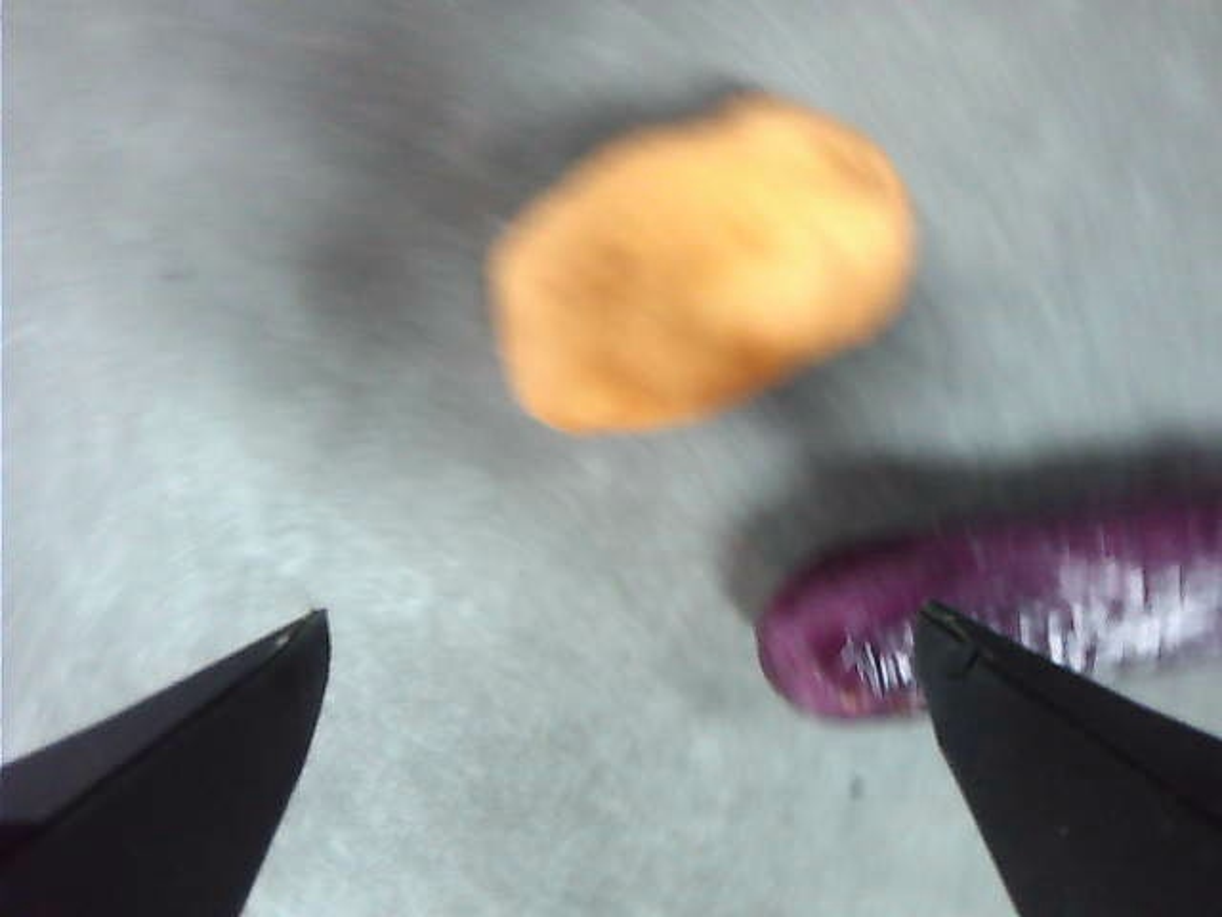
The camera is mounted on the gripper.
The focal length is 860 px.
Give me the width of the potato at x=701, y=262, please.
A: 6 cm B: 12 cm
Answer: A
